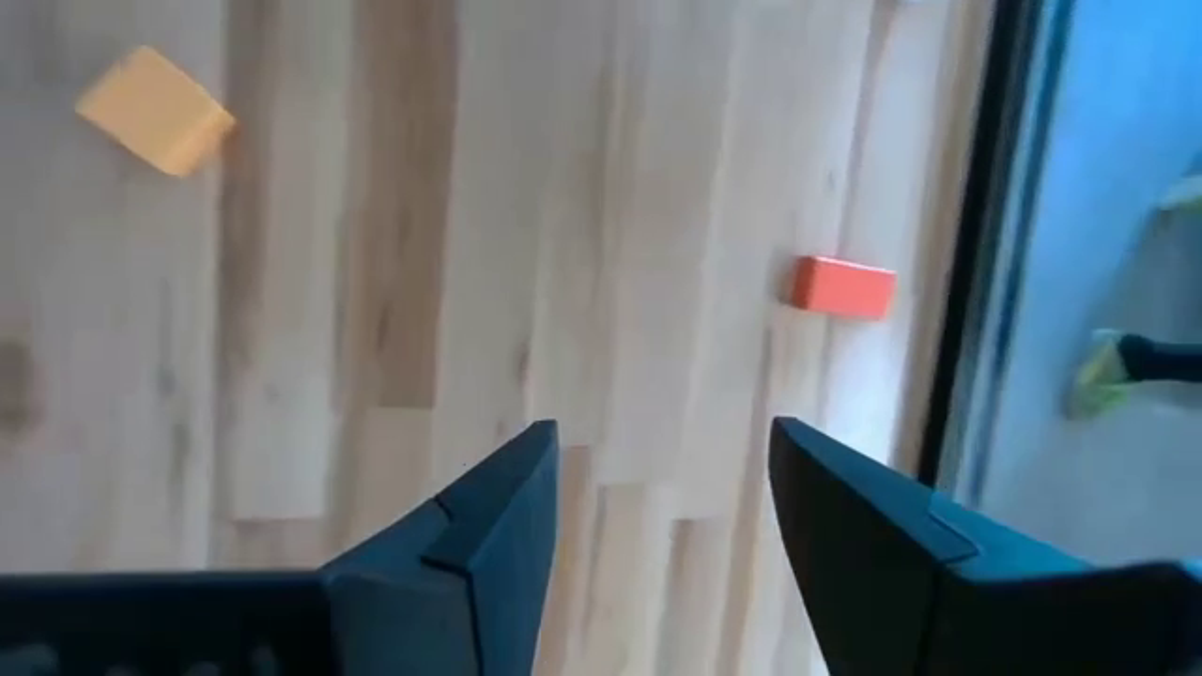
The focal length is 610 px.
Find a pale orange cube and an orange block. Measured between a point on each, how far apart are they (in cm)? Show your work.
Pale orange cube: pixel (147, 104), depth ≈ 20.1 cm
Orange block: pixel (846, 290), depth ≈ 35.0 cm
Difference in the image plane ≈ 29.4 cm
Depth difference = 35.0 - 20.1 = 14.9 cm
Total distance = √(difference in the image plane² + depth difference²) = √(29.4² + 14.9²) = 33.0 cm
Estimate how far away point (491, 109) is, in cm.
27.3
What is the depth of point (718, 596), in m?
0.366
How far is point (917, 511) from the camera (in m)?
0.070
